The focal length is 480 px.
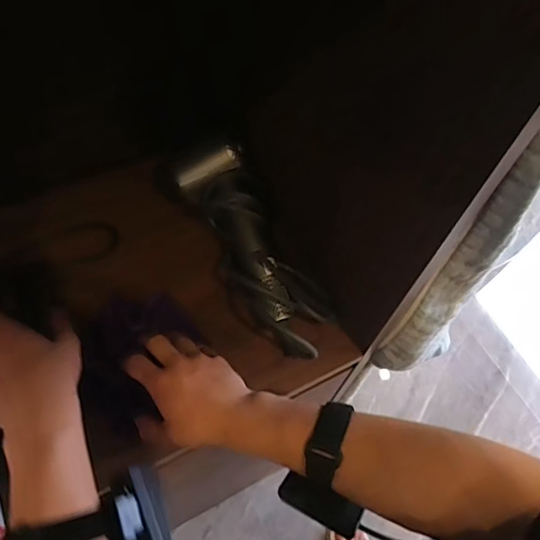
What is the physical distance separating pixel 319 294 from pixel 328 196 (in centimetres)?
11.4

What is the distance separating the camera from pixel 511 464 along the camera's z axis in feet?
1.019

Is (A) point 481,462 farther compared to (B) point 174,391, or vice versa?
(B) point 174,391

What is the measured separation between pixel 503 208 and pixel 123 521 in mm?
335

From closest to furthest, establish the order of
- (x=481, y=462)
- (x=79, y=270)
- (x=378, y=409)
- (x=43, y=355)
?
(x=481, y=462) → (x=43, y=355) → (x=79, y=270) → (x=378, y=409)

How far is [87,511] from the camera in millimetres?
320

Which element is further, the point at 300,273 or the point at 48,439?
the point at 300,273

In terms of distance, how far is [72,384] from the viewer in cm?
37.1

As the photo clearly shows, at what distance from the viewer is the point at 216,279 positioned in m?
0.564

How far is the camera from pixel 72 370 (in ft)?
1.245

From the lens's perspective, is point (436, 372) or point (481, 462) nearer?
point (481, 462)

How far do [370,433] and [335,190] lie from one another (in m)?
0.261

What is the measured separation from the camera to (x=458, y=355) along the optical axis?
155.1 cm

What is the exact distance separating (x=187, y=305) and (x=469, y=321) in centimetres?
129.4

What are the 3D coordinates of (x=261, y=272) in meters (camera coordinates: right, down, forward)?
(-0.009, 0.003, 0.532)

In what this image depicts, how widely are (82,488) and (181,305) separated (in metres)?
0.243

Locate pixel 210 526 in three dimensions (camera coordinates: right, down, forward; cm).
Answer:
(-15.4, 66.0, 123.6)

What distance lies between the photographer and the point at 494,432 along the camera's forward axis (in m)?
1.454

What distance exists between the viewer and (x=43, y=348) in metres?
0.382

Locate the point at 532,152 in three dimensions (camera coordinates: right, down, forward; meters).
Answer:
(0.157, -0.070, 0.287)

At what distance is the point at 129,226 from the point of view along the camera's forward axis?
591 mm

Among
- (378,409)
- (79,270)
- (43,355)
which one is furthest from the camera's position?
(378,409)

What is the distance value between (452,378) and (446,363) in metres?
0.058
